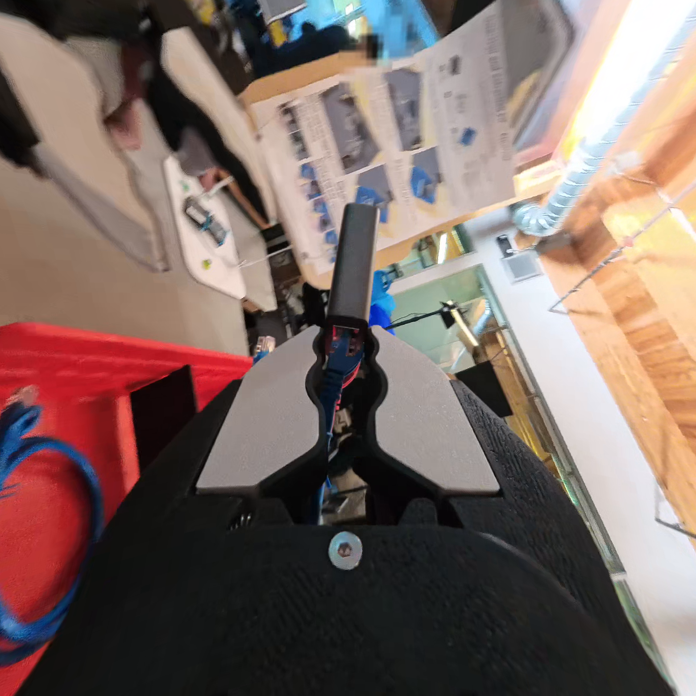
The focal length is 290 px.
Give me the range from the camera to point (589, 383). Tell me briefly. Looks like 336.2 centimeters.
How much further away from here is point (617, 577) than point (41, 580)? Tell me briefly. 270.8 centimeters more distance.
Does the camera see point (77, 277) at a greater distance than point (537, 146)? nope
I'd like to know how much farther point (193, 309) is than point (61, 395) from where the camera is. Answer in a sentence. Point (193, 309) is farther by 20.9 centimeters.
How far is point (617, 577) to point (589, 383)? Answer in a sentence. I get 193.4 centimeters.
